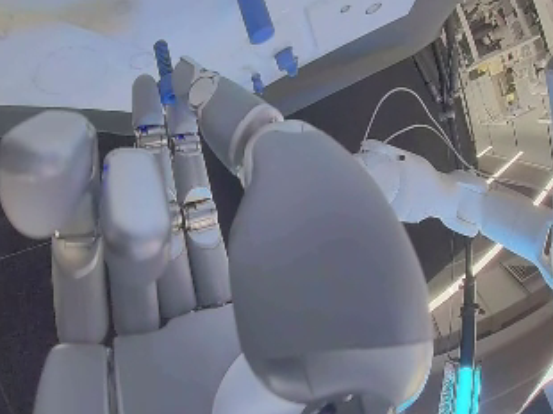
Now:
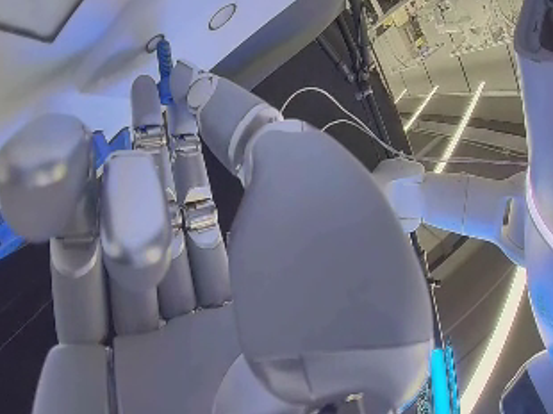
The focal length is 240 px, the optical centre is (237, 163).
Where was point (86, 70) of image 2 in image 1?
[319, 5]
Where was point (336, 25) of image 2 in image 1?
[431, 51]
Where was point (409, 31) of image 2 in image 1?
[502, 83]
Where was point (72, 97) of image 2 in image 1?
[305, 15]
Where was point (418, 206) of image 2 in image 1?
[476, 213]
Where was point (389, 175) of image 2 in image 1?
[457, 178]
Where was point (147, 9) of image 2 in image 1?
out of view
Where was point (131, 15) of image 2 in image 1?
out of view
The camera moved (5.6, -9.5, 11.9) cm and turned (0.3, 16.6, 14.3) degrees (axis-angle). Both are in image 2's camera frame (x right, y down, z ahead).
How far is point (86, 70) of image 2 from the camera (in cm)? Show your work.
In image 1: (319, 5)
Lens distortion: too large to triangulate
Depth ~ 9.7 cm
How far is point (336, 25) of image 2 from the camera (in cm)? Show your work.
In image 1: (431, 51)
Lens distortion: too large to triangulate
Depth ~ 68.7 cm
